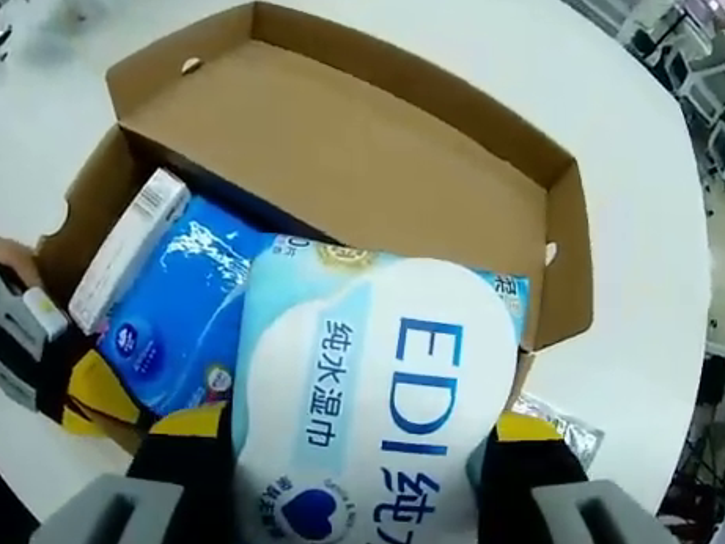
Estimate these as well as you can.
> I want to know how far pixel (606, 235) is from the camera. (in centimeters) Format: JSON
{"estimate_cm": 28.1}
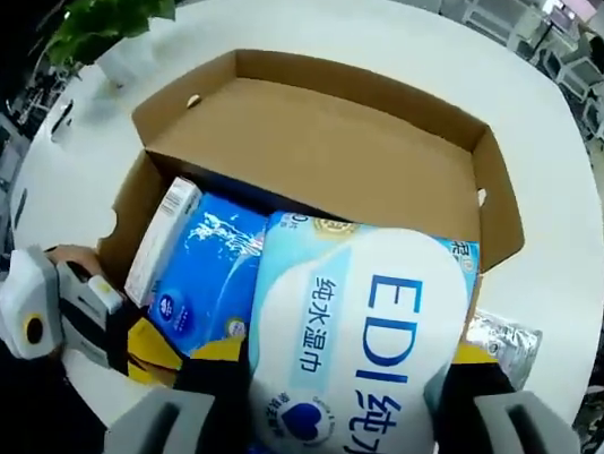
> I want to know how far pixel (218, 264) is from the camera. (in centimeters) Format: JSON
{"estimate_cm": 16.4}
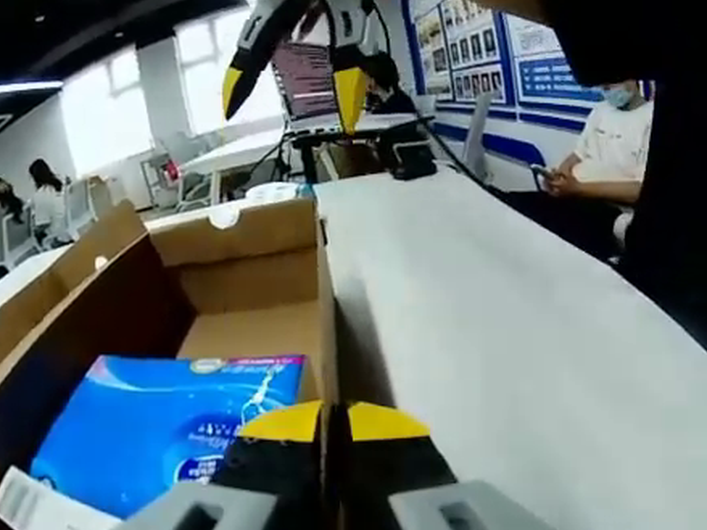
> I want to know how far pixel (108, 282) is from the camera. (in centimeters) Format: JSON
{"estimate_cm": 20.1}
